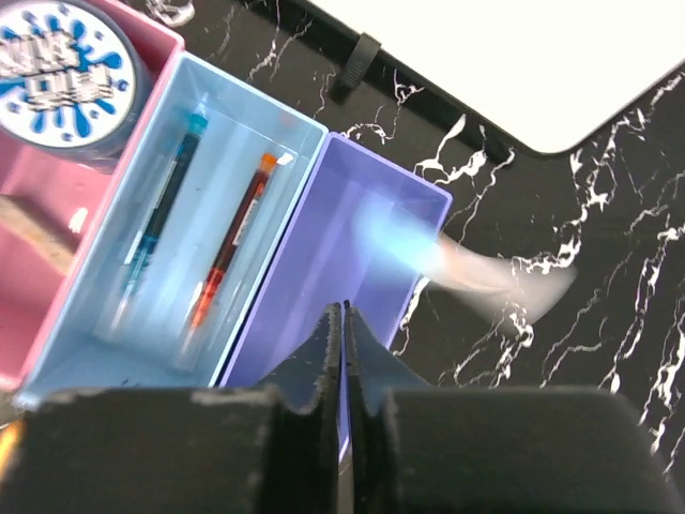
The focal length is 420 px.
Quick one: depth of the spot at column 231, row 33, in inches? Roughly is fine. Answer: Approximately 10 in.
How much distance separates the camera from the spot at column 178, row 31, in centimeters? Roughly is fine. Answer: Somewhere near 25 cm.
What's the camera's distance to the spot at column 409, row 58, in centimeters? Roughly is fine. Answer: Roughly 26 cm from the viewpoint.
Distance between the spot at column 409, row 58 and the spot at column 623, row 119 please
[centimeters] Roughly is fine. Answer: Roughly 20 cm in a straight line.
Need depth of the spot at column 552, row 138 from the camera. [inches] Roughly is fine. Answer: 11 in.
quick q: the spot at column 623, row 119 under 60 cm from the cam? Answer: Yes
